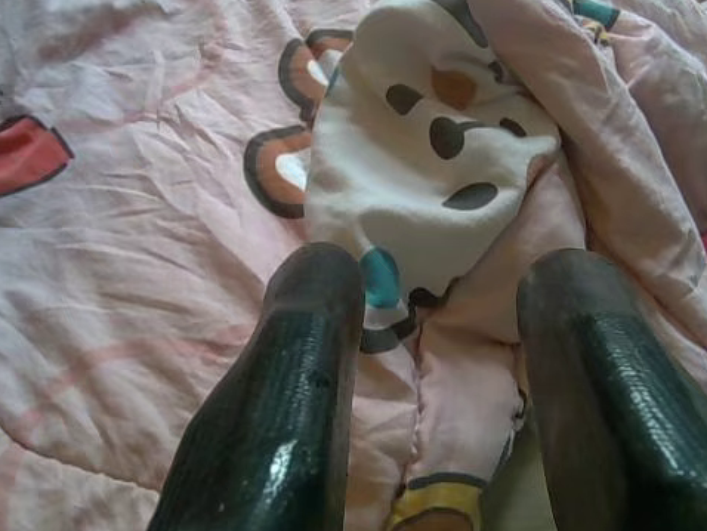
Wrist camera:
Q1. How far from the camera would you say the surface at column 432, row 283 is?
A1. 277 millimetres

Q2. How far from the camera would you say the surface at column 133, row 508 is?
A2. 301 millimetres

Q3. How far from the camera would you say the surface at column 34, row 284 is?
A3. 368 millimetres

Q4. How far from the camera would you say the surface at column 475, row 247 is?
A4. 269 millimetres

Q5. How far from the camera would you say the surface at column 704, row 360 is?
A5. 274 millimetres

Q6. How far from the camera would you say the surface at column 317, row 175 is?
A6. 297 millimetres

